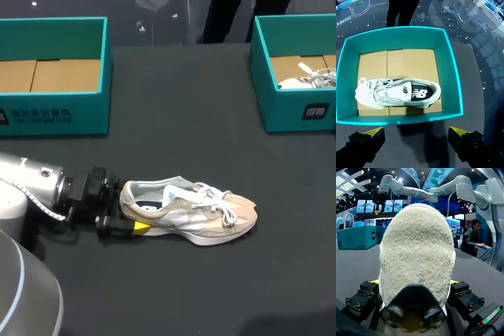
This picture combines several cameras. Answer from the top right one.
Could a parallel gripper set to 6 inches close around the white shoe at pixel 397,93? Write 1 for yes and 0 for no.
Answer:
1
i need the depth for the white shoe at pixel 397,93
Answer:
The white shoe at pixel 397,93 is at a depth of 0.240 metres.
